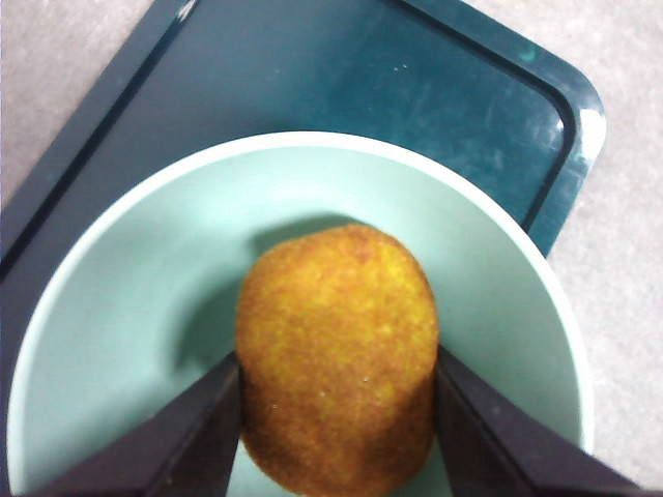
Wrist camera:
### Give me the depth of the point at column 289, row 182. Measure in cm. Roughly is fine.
around 12 cm

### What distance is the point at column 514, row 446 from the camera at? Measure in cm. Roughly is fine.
around 8 cm

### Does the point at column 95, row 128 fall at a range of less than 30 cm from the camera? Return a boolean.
true

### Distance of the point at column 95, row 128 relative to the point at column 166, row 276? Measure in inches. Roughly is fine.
around 3 in

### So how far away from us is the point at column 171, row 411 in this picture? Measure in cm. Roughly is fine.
around 9 cm

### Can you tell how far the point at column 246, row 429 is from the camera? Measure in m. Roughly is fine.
around 0.11 m

